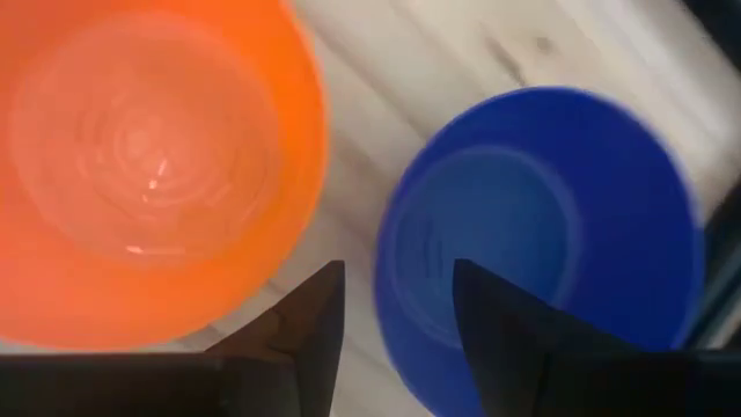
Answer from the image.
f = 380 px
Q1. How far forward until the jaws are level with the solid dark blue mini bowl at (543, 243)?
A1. 57 millimetres

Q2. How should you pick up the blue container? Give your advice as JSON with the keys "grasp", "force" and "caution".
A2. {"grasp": "pinch the rim with one finger inside and one outside", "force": "gentle", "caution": "keep it level and avoid bumping the orange container beside it"}

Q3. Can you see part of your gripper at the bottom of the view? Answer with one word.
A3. Yes

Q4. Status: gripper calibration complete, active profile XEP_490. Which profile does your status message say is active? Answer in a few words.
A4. Profile XEP_490

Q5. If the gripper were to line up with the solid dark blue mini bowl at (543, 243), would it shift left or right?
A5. right

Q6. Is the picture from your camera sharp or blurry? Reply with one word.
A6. Blurry

